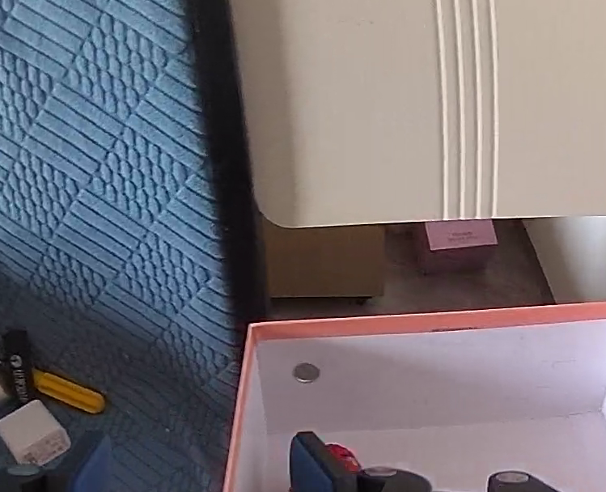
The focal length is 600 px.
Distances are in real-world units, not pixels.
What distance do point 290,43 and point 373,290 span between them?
87.3 centimetres

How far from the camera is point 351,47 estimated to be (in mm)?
357

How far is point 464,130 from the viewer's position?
1.230 ft

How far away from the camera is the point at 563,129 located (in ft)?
1.214

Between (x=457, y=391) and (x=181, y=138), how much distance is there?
27.2 cm

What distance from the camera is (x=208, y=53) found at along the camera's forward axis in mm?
356

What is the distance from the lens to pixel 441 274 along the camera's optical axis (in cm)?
126.7

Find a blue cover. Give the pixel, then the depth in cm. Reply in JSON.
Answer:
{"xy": [28, 85], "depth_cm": 38.3}

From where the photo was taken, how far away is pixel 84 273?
44.4 cm

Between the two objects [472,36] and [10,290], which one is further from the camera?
[10,290]

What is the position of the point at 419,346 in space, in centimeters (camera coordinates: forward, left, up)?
(42.4, -8.5, -7.0)

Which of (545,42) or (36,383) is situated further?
(36,383)

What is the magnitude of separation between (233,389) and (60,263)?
17.0cm

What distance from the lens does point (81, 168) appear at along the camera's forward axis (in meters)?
0.406

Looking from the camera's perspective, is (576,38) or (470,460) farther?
(470,460)

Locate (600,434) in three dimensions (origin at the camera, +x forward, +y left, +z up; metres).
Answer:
(0.444, -0.256, -0.148)

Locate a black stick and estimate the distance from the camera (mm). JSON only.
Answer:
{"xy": [18, 368], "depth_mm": 498}

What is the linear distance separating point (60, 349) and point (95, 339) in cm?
4.1

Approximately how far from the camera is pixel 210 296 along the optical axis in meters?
0.433
